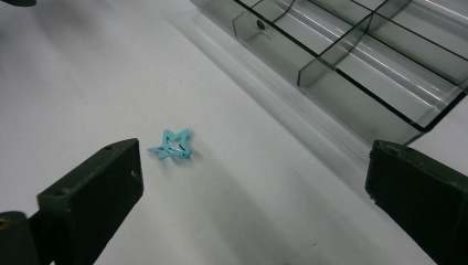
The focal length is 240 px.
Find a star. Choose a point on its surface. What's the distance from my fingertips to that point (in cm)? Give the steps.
Where the fingertips would meet: pixel (252, 146), depth ~ 11.2 cm
Star: pixel (166, 151), depth ~ 15.2 cm
Forward = object depth - fingertip depth = 15.2 - 11.2 = 4.0 cm
Right of the fingertips ~ -5.2 cm
Down from the fingertips ~ 0.6 cm
Total distance = sqrt(forward**2 + right**2 + down**2) = sqrt(4.0**2 + (-5.2)**2 + 0.6**2) = 6.6 cm
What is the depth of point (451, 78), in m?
0.132
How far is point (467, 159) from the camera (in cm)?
12.3
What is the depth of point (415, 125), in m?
0.089
